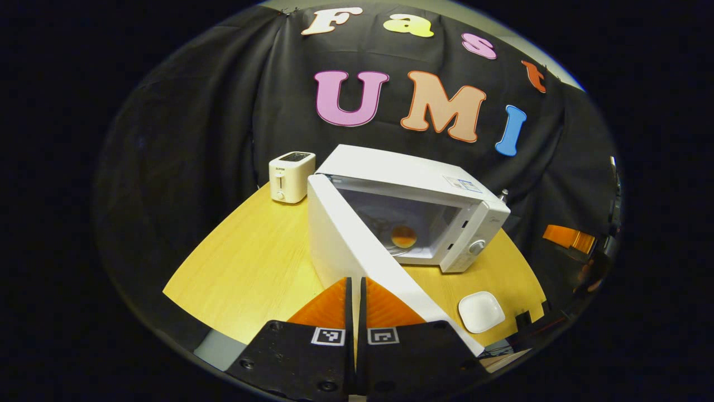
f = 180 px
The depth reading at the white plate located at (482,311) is 10 inches.
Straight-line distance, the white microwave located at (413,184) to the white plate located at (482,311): 15 inches.
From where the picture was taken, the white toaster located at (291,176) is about 22 inches away.
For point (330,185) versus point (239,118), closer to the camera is point (330,185).
